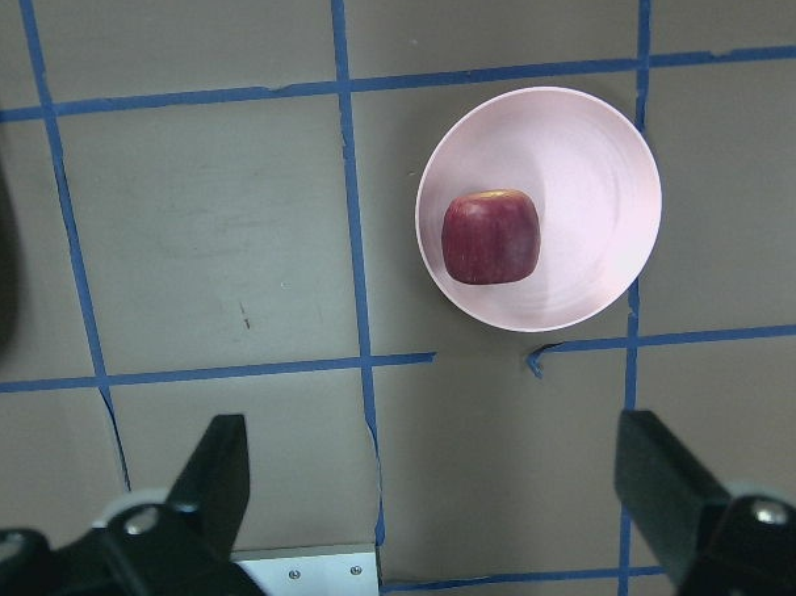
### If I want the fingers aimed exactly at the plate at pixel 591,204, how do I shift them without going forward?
150mm to the right; 27mm up

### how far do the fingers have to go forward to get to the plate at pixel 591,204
367mm

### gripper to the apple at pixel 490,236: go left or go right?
right

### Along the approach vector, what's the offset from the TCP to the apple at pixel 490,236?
294mm

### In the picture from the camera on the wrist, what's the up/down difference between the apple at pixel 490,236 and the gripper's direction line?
9mm up

